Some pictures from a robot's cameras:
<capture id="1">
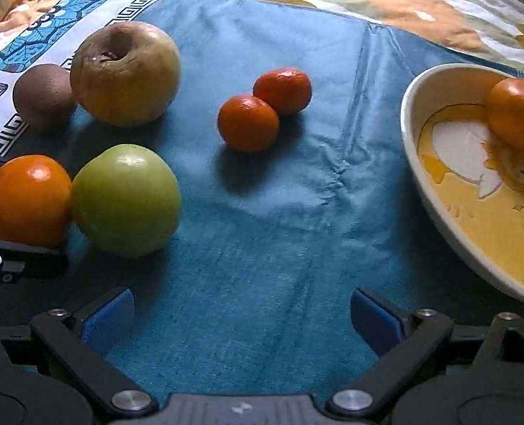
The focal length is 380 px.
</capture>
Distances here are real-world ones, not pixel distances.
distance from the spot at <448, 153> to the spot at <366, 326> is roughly 0.166 metres
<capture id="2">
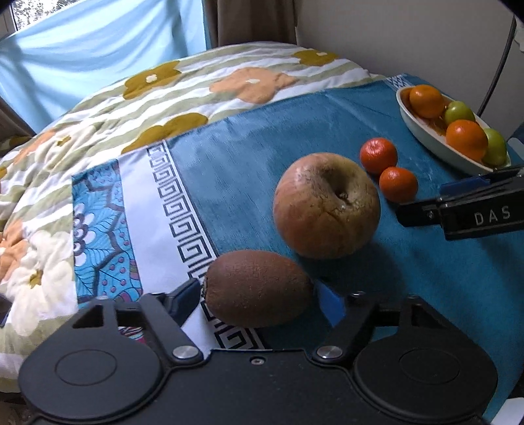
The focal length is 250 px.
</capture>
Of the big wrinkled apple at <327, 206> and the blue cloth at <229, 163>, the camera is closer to the big wrinkled apple.
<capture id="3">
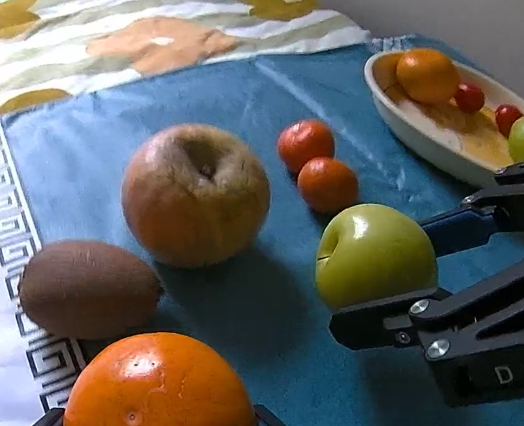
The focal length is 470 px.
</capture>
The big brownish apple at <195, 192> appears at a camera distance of 0.205 metres.
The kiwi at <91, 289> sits 0.188 metres from the camera.
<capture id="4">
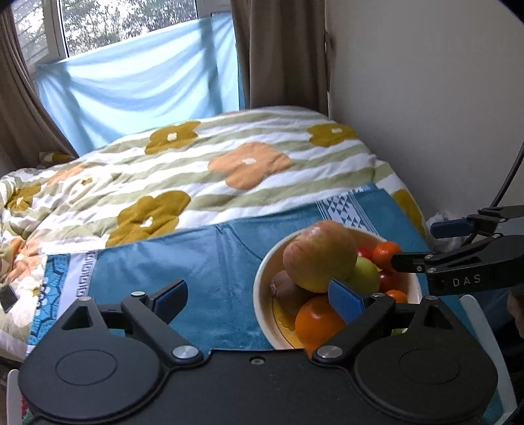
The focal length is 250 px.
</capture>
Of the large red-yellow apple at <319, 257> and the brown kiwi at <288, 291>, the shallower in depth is the large red-yellow apple.
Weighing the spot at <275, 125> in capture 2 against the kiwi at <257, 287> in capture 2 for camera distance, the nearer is the kiwi at <257, 287> in capture 2.
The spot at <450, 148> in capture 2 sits 0.196 metres from the camera.
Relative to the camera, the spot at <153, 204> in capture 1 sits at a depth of 0.167 metres.
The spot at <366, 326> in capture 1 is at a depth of 0.122 metres.
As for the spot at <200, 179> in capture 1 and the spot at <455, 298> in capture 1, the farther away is the spot at <200, 179> in capture 1.
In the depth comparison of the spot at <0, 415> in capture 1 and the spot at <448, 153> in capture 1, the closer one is the spot at <0, 415> in capture 1.
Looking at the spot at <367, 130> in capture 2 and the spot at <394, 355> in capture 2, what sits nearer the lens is the spot at <394, 355> in capture 2.
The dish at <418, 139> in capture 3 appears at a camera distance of 0.332 metres.
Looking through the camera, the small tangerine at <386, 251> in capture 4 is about 0.262 metres away.
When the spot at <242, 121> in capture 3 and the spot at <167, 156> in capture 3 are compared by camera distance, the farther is the spot at <242, 121> in capture 3.
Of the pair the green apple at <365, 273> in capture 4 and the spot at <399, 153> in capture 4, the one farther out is the spot at <399, 153> in capture 4.
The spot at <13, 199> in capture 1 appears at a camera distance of 0.153 metres.
